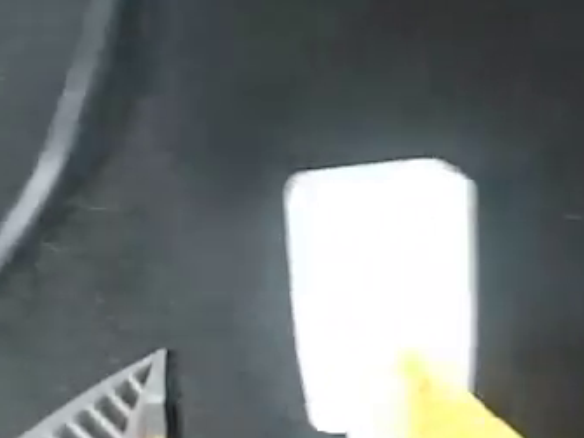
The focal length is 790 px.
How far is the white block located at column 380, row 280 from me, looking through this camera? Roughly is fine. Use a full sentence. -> Seen from the camera, the white block located at column 380, row 280 lies at a depth of 14 centimeters.
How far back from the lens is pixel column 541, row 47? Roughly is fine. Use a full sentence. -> The picture puts pixel column 541, row 47 at a depth of 15 centimeters.
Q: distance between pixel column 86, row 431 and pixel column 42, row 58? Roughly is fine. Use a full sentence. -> The estimated distance from pixel column 42, row 58 to pixel column 86, row 431 is 8 centimeters.
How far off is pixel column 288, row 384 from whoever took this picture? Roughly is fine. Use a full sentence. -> The camera depth at pixel column 288, row 384 is 17 centimeters.
